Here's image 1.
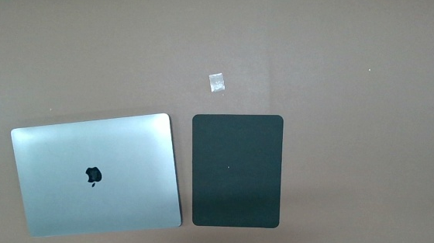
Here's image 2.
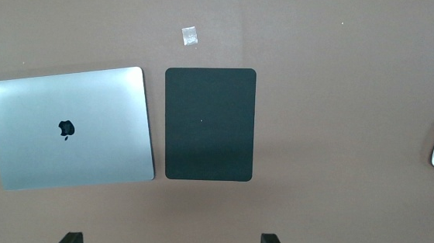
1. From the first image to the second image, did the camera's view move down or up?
down
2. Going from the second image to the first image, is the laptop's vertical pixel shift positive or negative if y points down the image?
positive
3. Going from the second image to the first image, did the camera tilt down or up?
up
